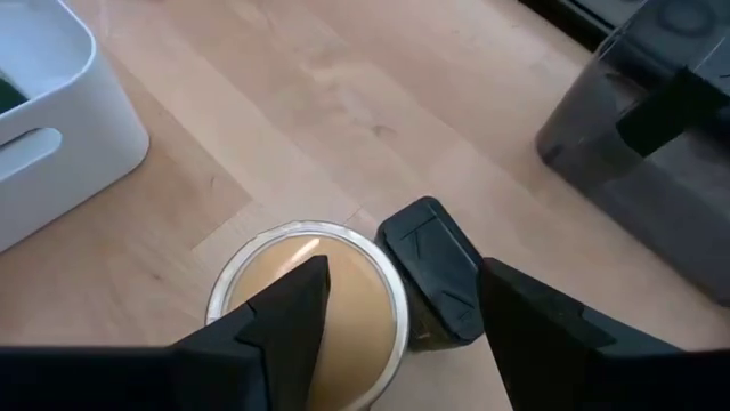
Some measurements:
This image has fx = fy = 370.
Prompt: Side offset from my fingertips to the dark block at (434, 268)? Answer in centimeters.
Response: 1.6 cm right

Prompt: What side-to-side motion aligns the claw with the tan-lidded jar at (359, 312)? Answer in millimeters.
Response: 12 mm left

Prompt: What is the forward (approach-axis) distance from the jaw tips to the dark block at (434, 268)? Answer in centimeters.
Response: approx. 3.3 cm

